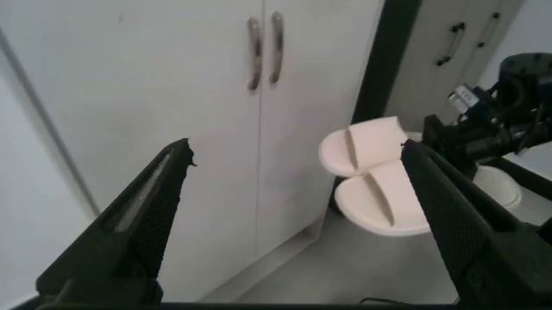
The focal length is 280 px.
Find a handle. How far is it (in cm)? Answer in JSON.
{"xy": [254, 26], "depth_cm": 25.8}
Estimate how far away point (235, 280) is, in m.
0.55
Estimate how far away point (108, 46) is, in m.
0.19
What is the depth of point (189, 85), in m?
0.24
